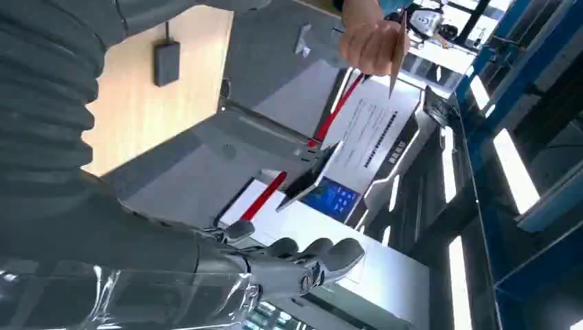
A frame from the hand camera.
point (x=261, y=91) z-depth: 3.1 meters
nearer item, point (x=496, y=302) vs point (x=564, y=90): Point (x=496, y=302)
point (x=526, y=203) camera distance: 2.3 meters
